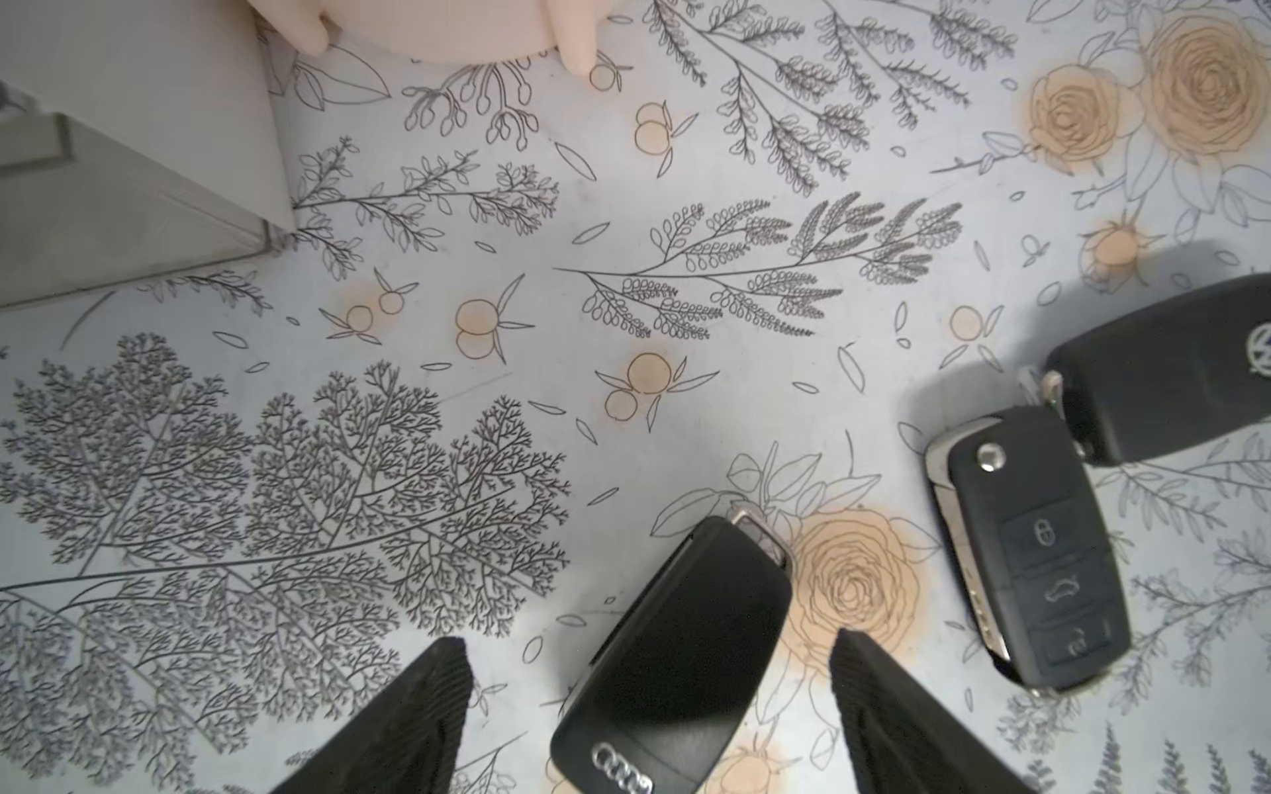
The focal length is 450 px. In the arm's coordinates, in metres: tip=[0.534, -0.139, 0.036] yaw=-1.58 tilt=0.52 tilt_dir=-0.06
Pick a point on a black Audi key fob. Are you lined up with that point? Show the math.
Black Audi key fob: at (677, 639)
Going straight down, the gripper lands at: (643, 649)
Offset right in the image ≈ 0.008 m
Offset up in the image ≈ 0.001 m
Image right, in the arm's axes = (cos(yaw), sin(yaw)) = (cos(-1.58), sin(-1.58)) = (-0.009, -1.000)
Image up, in the arm's axes = (-sin(yaw), cos(yaw)) = (1.000, -0.009)
Move = offset right × image right + offset up × image up = 0.008 × (-0.009, -1.000) + 0.001 × (1.000, -0.009) = (0.001, -0.008) m
New position = tip + move = (0.534, -0.139) + (0.001, -0.008) = (0.535, -0.147) m
Distance to move = √(0.001² + (-0.008)²) = 0.008 m
Lined up (within 0.02 m)? 0.008 < 0.02, so yes
